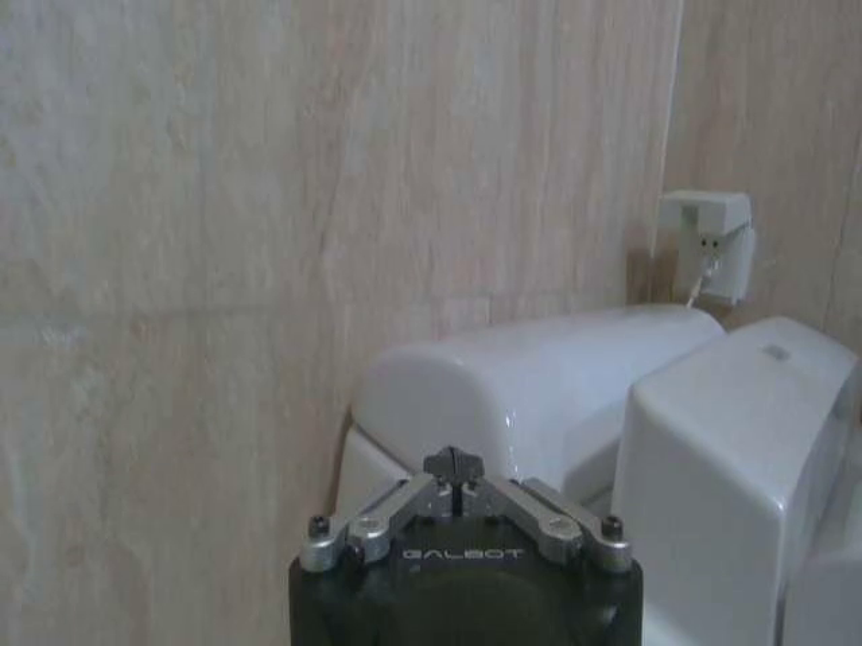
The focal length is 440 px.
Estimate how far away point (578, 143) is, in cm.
56.1
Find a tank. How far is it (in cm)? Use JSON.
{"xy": [528, 396], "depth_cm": 24.7}
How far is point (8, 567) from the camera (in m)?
0.21
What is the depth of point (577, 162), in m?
0.57
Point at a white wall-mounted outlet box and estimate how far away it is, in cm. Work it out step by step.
Position in the image: (714, 221)
Endpoints: (707, 193), (707, 296)
Size in the image = 296 - 193 = 103 px
Real size ≈ 15.3 cm
Depth = focal length * real size / size in the image = 440 * 15.3 / 103 = 65.4 cm
